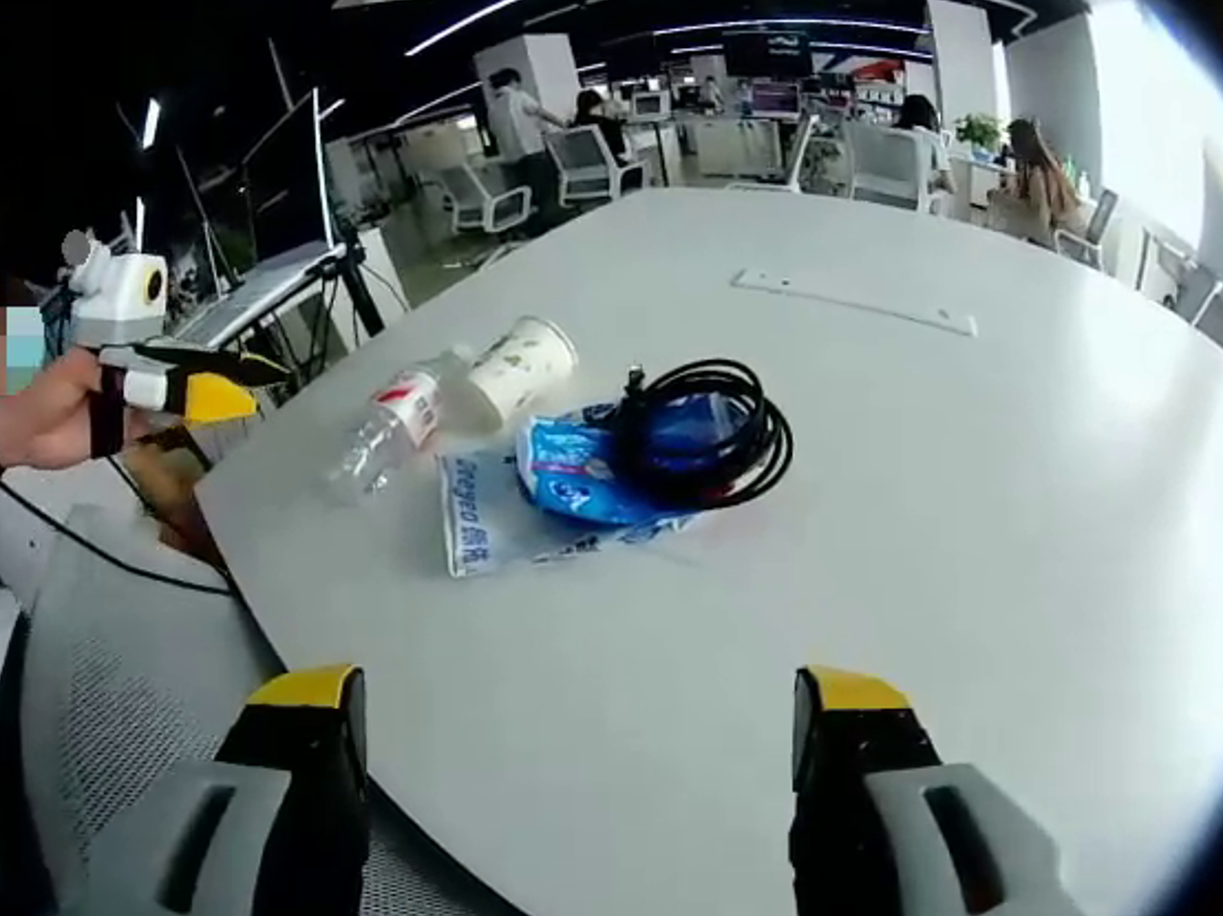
From this view, does the white paper cup at (533, 358) appear narrower than 1 inch?
a) Yes
b) No
Answer: b) No
What 3D move in camera directions (left/right, up/down, forward/back) takes the bottle at (400, 422) to the position of the white paper cup at (533, 358)?
a) right by 4.0 inches, down by 1.9 inches, forward by 0.3 inches
b) left by 4.0 inches, up by 1.9 inches, forward by 0.3 inches
c) right by 4.0 inches, up by 1.9 inches, forward by 0.3 inches
d) left by 4.0 inches, down by 1.9 inches, forward by 0.3 inches
Answer: c) right by 4.0 inches, up by 1.9 inches, forward by 0.3 inches
